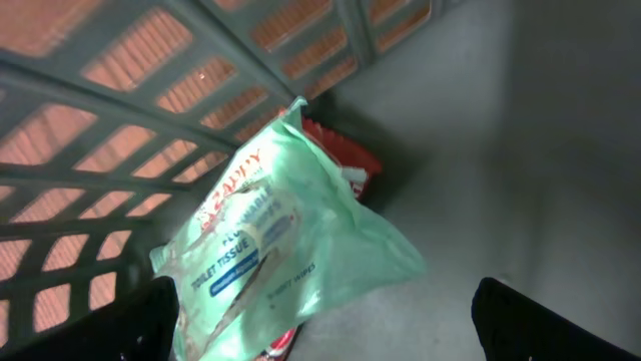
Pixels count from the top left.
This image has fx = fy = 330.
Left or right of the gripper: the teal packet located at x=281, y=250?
left
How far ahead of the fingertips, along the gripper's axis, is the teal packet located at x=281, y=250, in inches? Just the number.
0.6
